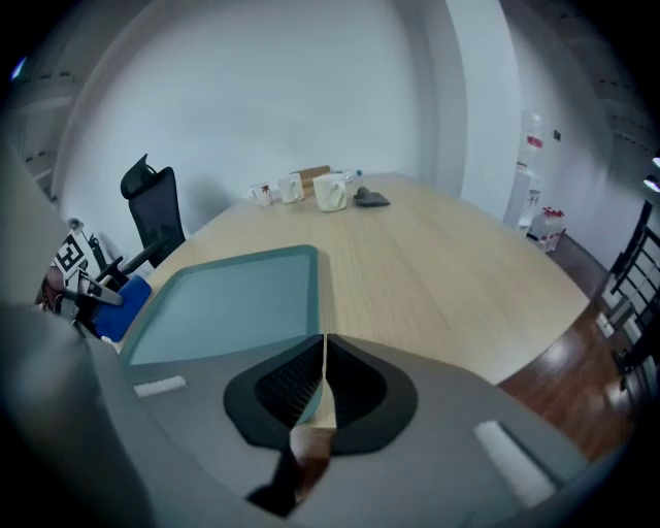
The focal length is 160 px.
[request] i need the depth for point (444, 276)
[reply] 179 millimeters.
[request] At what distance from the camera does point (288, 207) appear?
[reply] 505 millimeters.
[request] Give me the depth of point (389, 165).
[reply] 792 millimeters.
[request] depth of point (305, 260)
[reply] 250 millimeters.
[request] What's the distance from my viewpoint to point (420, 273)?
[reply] 192 millimeters.
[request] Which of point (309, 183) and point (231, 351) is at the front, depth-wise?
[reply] Point (231, 351).
